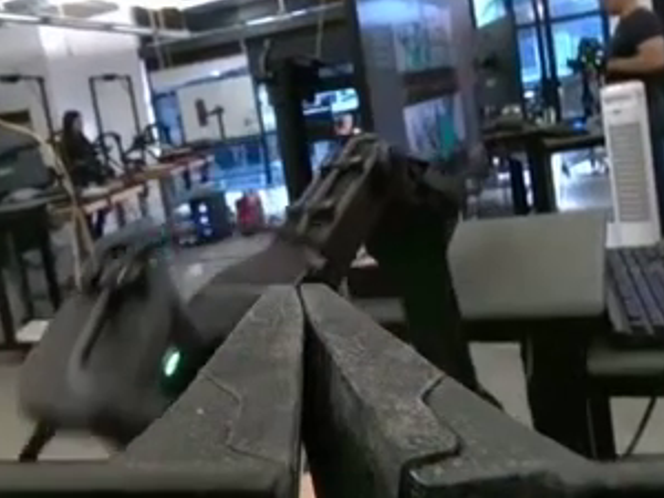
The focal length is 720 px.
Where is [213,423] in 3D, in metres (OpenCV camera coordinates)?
(-0.011, 0.016, 0.065)

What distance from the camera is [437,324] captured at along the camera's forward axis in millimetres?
615

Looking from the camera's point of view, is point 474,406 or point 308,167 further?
point 308,167

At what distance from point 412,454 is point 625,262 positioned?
1310 mm

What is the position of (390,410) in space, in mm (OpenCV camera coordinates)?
(5, 15, 70)

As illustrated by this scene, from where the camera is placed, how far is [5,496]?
3.4cm

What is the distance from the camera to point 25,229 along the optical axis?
12.853 ft

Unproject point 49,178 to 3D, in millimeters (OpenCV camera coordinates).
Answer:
(-1718, -428, 4165)

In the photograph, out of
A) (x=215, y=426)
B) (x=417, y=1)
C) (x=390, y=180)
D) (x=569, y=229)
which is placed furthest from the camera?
(x=569, y=229)

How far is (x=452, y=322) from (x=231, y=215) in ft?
15.398

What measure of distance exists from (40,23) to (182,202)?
1687 mm

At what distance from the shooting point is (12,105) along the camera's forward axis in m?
4.755

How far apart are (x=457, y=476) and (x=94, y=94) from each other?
5.611m

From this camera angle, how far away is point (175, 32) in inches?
200.91

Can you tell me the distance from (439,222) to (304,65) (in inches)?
24.41

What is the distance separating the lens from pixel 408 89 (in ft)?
3.530

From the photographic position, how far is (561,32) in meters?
5.092

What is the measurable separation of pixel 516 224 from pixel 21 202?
10.312ft

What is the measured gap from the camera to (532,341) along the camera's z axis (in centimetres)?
99.6

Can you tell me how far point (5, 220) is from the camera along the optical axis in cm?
372.3

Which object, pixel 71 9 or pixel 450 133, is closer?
pixel 450 133

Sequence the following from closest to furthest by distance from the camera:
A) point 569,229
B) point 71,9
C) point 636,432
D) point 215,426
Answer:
point 215,426, point 636,432, point 569,229, point 71,9

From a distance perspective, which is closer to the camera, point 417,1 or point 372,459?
point 372,459
